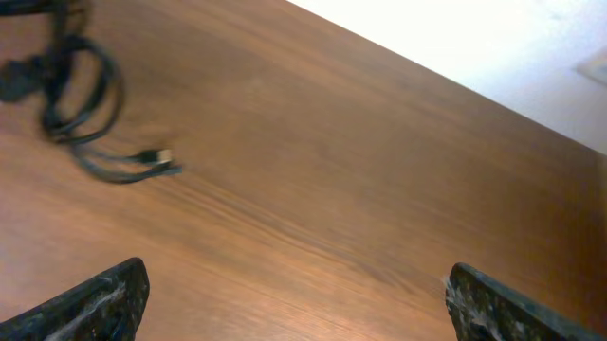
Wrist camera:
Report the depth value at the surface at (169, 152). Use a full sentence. From the look of it, the surface at (169, 152) is 429mm from the camera.
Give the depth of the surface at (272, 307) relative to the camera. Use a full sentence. From the look of it, the surface at (272, 307) is 393mm from the camera.
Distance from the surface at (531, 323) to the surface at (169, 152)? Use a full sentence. Between the surface at (169, 152) and the surface at (531, 323), the distance is 436mm.
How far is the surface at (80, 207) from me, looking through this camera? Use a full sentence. The depth of the surface at (80, 207) is 378mm.
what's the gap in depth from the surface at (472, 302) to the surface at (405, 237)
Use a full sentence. In this image, the surface at (405, 237) is behind the surface at (472, 302) by roughly 390mm.
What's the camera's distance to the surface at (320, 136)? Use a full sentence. The surface at (320, 136) sits 498mm from the camera.
